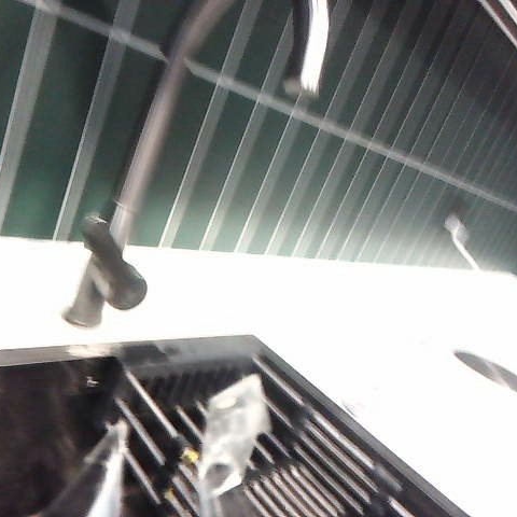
Q: From the wrist camera, does the faucet at (111, 275) show up left or right of the gripper? Return JSON.
A: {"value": "left"}
Q: Let me know the depth of the faucet at (111, 275). [cm] Return JSON.
A: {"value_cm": 44.5}
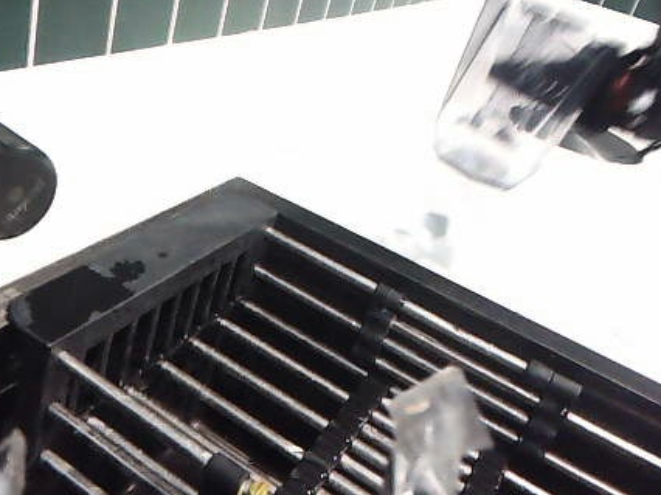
Q: From the wrist camera, does the mug at (509, 89) show up left or right of the gripper? Return JSON.
A: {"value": "right"}
Q: Let me know the depth of the mug at (509, 89). [cm] Return JSON.
A: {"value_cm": 39.9}
